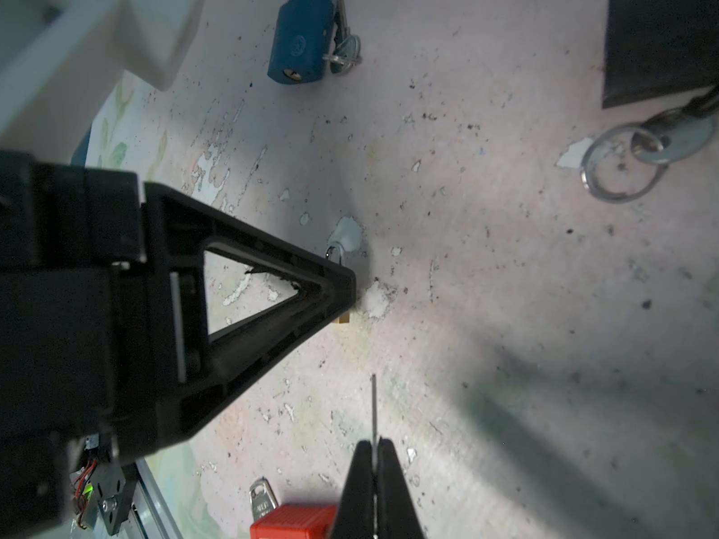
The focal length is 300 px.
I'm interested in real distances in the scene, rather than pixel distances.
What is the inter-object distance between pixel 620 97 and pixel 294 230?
14.8 centimetres

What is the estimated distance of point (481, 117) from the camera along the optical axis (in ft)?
0.392

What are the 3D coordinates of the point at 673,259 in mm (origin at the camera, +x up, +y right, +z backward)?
(3, 90, -83)

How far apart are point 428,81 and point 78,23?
115 millimetres

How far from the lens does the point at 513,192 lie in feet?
0.362

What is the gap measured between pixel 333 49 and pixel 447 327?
0.492 ft

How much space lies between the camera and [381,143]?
0.481 feet

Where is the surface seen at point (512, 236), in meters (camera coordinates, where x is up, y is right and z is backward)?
(0.011, 0.056, -0.109)

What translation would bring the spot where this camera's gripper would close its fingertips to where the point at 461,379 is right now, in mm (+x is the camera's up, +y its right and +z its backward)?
(14, 37, -24)

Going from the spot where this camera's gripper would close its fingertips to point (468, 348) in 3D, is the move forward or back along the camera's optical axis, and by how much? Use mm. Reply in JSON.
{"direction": "forward", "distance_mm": 23}

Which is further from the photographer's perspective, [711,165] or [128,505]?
[128,505]

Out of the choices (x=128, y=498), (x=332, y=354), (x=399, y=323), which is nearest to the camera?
(x=399, y=323)

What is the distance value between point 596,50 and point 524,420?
0.387 feet

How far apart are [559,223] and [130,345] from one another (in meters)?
0.129

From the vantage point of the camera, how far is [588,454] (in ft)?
0.297

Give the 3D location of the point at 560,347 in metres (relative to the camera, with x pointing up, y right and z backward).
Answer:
(-0.024, 0.067, -0.098)

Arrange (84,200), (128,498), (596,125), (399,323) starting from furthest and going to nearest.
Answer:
(128,498)
(399,323)
(596,125)
(84,200)

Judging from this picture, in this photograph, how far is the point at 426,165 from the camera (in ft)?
0.433

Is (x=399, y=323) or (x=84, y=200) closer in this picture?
(x=84, y=200)

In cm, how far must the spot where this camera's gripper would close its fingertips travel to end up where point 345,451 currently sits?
6.2

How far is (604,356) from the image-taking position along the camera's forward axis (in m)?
0.091

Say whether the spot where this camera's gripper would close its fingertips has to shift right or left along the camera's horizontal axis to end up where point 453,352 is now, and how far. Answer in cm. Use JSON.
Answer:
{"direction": "right", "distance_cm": 3.5}

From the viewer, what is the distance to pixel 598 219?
0.310 ft

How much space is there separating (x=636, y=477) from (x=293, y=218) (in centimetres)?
17.5

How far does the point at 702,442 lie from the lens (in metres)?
0.076

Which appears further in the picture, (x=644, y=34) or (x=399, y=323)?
(x=399, y=323)

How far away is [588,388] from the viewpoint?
92mm
